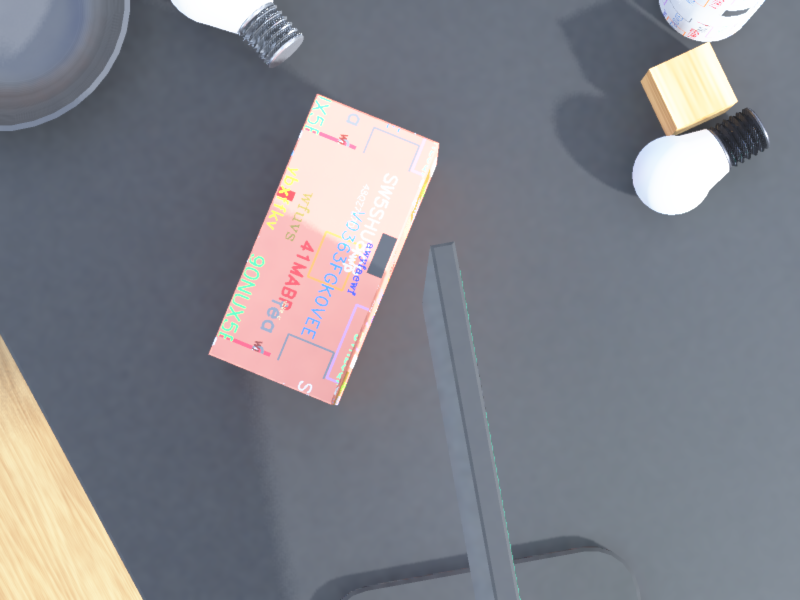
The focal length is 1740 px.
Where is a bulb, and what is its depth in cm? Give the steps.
Pixel: (695, 162)
Opposite edges: (636, 192), (764, 128)
Size in the image = sqrt((764 - 636)^2 + (192 - 128)^2) = 143 px
True size: about 7.6 cm
Depth = focal length * true size / size in the image = 1740 * 7.6 / 143 = 92.5 cm
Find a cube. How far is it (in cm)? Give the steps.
Pixel: (688, 90)
Opposite edges: (653, 106), (723, 73)
Size in the image = sqrt((723 - 653)^2 + (106 - 73)^2) = 77 px
True size: about 4.2 cm
Depth = focal length * true size / size in the image = 1740 * 4.2 / 77 = 94.9 cm
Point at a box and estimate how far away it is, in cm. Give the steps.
Pixel: (326, 250)
Opposite edges: (273, 379), (379, 119)
Size in the image = sqrt((379 - 273)^2 + (379 - 119)^2) = 281 px
True size: about 14.2 cm
Depth = focal length * true size / size in the image = 1740 * 14.2 / 281 = 87.9 cm
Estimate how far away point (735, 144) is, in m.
0.927
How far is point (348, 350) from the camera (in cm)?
87.3
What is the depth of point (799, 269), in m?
0.954
